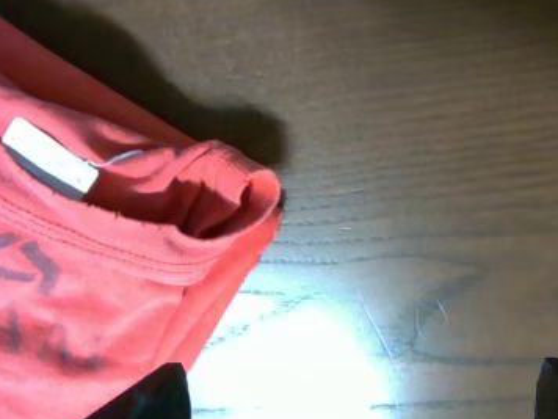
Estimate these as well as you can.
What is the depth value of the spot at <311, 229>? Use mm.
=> It's 242 millimetres away.
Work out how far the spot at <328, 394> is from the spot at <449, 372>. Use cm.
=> I'd say 6.3 centimetres.
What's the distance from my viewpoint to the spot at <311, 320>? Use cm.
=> About 25.1 centimetres.
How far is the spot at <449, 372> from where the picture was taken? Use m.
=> 0.248 metres or so.
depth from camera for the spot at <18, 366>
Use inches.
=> I'd estimate 9.8 inches.
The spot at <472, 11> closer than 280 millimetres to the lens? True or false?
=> True
